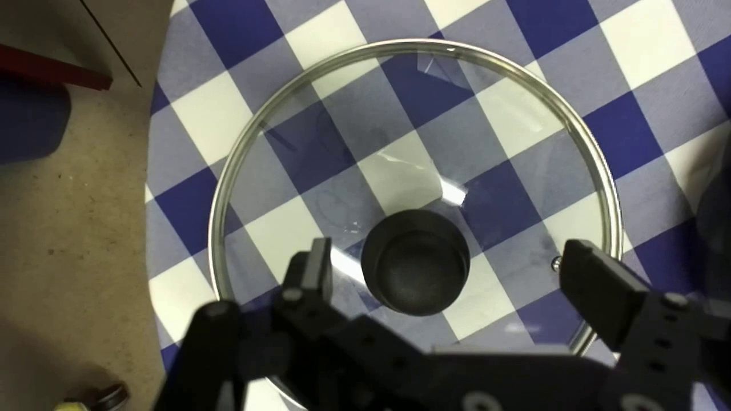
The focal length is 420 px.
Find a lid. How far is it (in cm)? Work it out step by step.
Location: (414, 126)
Edges: (233, 149), (620, 237)
Span in the image = sqrt((620 - 233)**2 + (237 - 149)**2) = 397 px
True span ~ 24.0 cm
Distance = focal length * true span / span in the image = 420 * 24.0 / 397 = 25.4 cm
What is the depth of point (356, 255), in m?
0.267
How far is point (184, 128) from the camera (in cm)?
26.0
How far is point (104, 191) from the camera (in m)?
1.027
